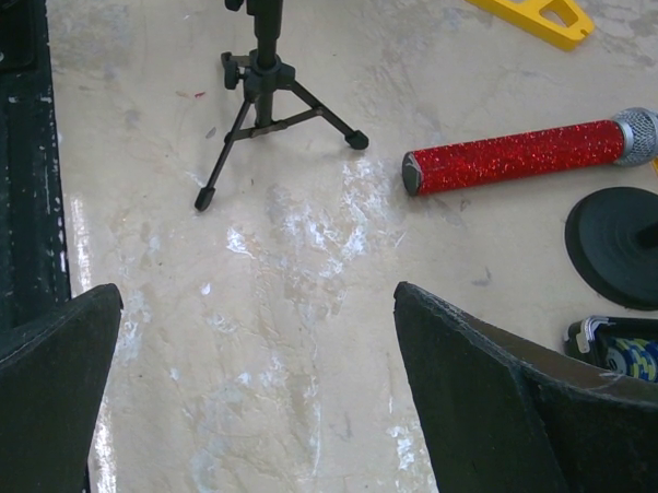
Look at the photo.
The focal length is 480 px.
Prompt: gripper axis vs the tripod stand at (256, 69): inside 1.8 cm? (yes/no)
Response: No

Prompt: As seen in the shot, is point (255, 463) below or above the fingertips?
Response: Below

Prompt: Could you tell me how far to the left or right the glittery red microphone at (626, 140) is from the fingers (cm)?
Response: Right by 31.6 cm

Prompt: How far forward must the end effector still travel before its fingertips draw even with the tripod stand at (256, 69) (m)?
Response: 0.250 m

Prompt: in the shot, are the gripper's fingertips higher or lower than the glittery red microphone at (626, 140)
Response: Lower

